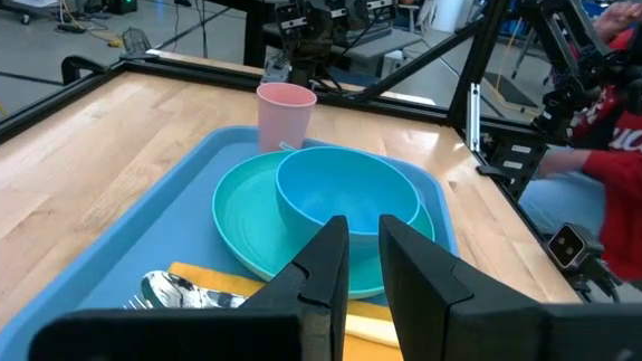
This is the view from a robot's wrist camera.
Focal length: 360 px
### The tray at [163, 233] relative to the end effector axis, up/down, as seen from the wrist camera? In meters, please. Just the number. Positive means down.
+0.148

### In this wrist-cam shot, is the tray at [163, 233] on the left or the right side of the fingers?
left

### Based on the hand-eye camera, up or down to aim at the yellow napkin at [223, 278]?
down

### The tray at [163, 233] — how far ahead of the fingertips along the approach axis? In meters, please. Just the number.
0.244

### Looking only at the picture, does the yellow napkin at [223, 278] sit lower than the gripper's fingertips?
yes

